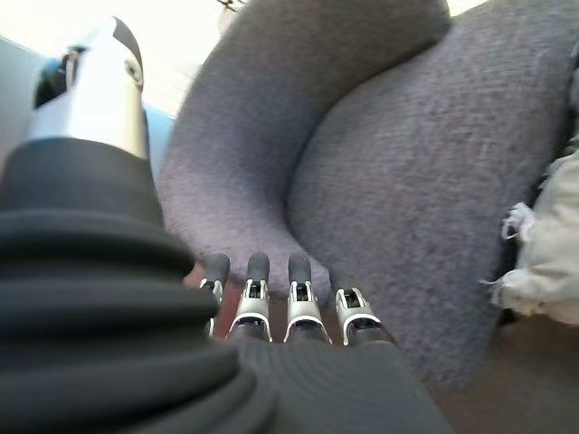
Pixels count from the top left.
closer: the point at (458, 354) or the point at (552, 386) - the point at (458, 354)
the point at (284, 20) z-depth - 702 millimeters
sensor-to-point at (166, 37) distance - 1681 millimeters
